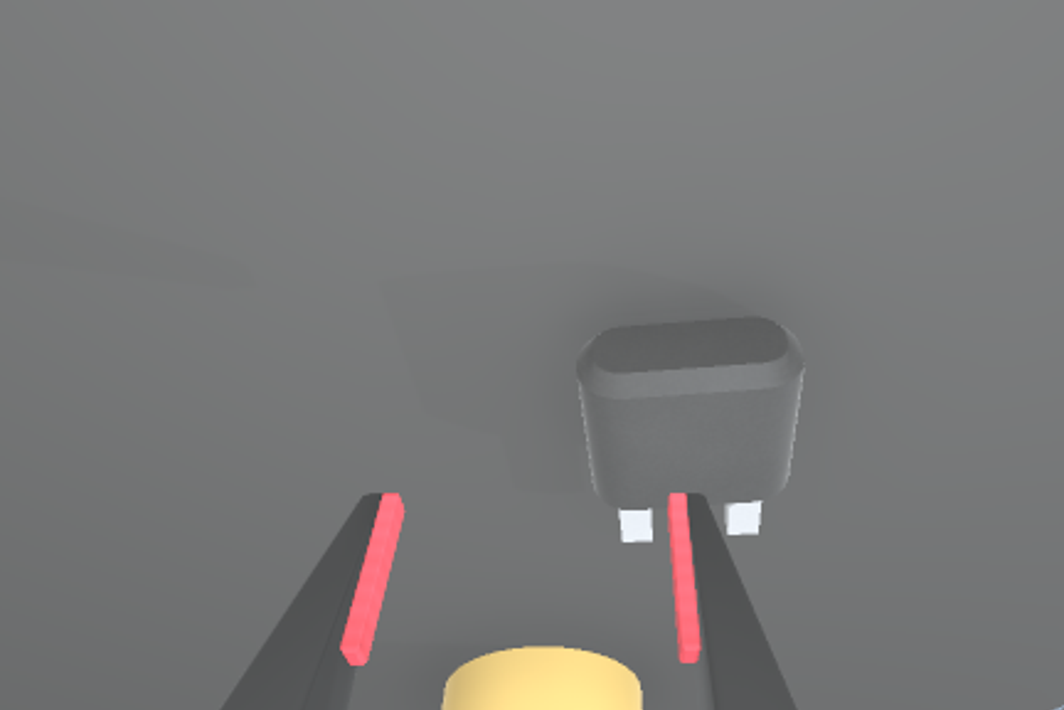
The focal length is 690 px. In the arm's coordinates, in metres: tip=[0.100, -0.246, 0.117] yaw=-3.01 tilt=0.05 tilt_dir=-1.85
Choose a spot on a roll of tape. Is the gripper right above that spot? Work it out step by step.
Roll of tape: pixel (540, 708)
Going straight down, the gripper lands at: (545, 364)
Gap right in the image ≈ -0.006 m
Gap up in the image ≈ -0.105 m
Image right, in the arm's axes = (cos(yaw), sin(yaw)) = (cos(-3.01), sin(-3.01)) = (-0.991, -0.131)
Image up, in the arm's axes = (-sin(yaw), cos(yaw)) = (0.131, -0.991)
Move = gap right × image right + gap up × image up = -0.006 × (-0.991, -0.131) + (-0.105) × (0.131, -0.991) = (-0.008, 0.105) m
Goal = tip + move = (0.100, -0.246) + (-0.008, 0.105) = (0.092, -0.141) m
Length of the move = √((-0.008)² + 0.105²) = 0.105 m
Lined up (within 0.02 m)? 0.105 ≥ 0.02, so no
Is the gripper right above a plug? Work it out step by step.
Plug: pixel (690, 415)
Going straight down, the gripper lands at: (545, 364)
Gap right in the image ≈ 0.024 m
Gap up in the image ≈ 0.004 m
Image right, in the arm's axes = (cos(yaw), sin(yaw)) = (cos(-3.01), sin(-3.01)) = (-0.991, -0.131)
Image up, in the arm's axes = (-sin(yaw), cos(yaw)) = (0.131, -0.991)
Move = gap right × image right + gap up × image up = 0.024 × (-0.991, -0.131) + 0.004 × (0.131, -0.991) = (-0.023, -0.007) m
Goal = tip + move = (0.100, -0.246) + (-0.023, -0.007) = (0.077, -0.253) m
Length of the move = √((-0.023)² + (-0.007)²) = 0.024 m
Lined up (within 0.02 m)? 0.024 ≥ 0.02, so no
